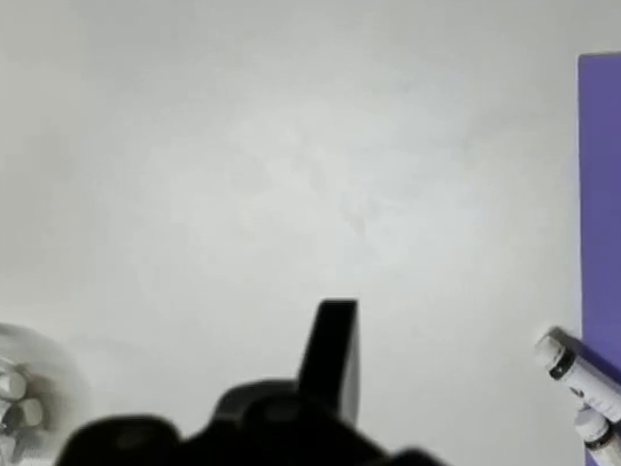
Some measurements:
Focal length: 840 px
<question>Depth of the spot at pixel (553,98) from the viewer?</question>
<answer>From the viewpoint of this photo, the spot at pixel (553,98) is 52.8 cm away.</answer>
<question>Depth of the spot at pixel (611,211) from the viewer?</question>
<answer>From the viewpoint of this photo, the spot at pixel (611,211) is 53.8 cm away.</answer>
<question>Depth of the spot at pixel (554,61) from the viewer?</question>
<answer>From the viewpoint of this photo, the spot at pixel (554,61) is 52.2 cm away.</answer>
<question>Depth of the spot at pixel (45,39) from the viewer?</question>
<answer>From the viewpoint of this photo, the spot at pixel (45,39) is 61.8 cm away.</answer>
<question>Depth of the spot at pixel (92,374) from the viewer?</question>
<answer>From the viewpoint of this photo, the spot at pixel (92,374) is 69.4 cm away.</answer>
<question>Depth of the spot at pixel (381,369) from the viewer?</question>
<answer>From the viewpoint of this photo, the spot at pixel (381,369) is 62.1 cm away.</answer>
